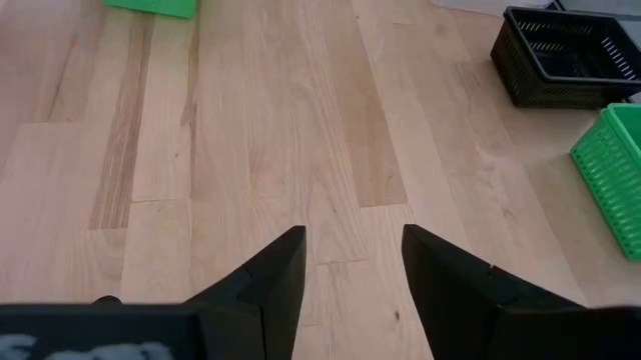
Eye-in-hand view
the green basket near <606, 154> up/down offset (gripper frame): 2.8 cm down.
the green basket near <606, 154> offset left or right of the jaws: 26.4 cm to the right.
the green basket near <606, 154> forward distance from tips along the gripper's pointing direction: 20.6 cm.
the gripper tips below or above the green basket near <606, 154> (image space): Below.
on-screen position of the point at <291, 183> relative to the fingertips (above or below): Above.
